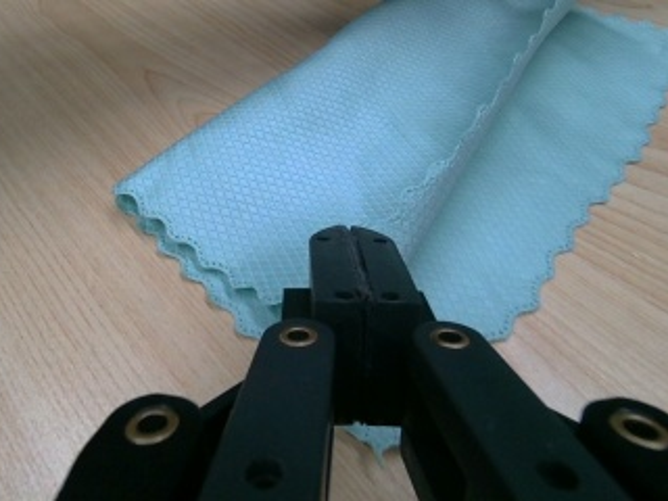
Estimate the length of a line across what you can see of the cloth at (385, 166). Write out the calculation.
Actual size ≈ 17.2 cm
Endpoints: (149, 163), (623, 171)
Size in pixels = √((623 - 149)² + (171 - 163)²) = 474 px
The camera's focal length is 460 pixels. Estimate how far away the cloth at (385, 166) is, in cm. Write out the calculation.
Distance = focal length × actual size / size in pixels = 460 × 17.2 / 474 = 16.7 cm
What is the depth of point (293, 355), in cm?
6.8
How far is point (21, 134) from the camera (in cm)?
19.0
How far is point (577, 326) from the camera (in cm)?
12.8
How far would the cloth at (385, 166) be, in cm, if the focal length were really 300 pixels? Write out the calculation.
Distance = focal length × actual size / size in pixels = 300 × 17.2 / 474 = 10.9 cm
